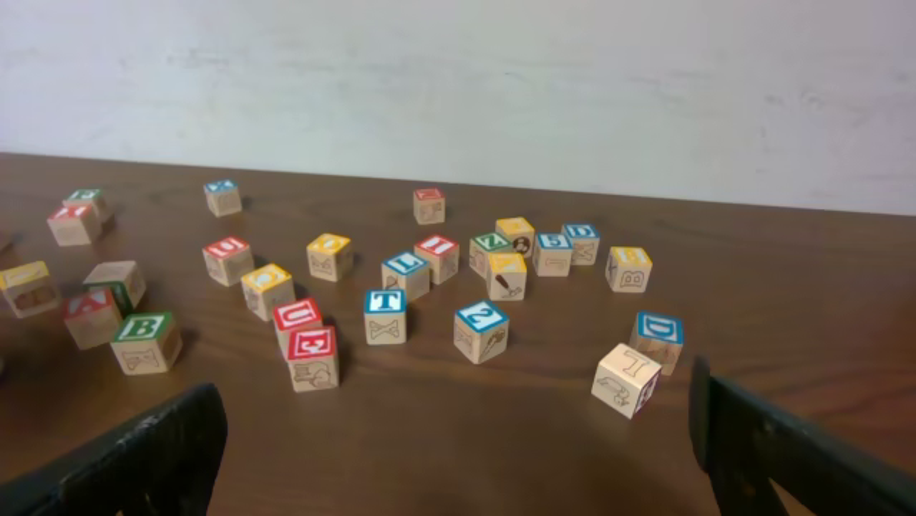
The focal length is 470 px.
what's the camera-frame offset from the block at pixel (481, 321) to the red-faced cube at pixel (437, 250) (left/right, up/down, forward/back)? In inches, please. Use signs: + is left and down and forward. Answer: (1.4, -2.1, 3.2)
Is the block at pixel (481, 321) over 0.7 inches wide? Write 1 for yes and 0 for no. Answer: 1
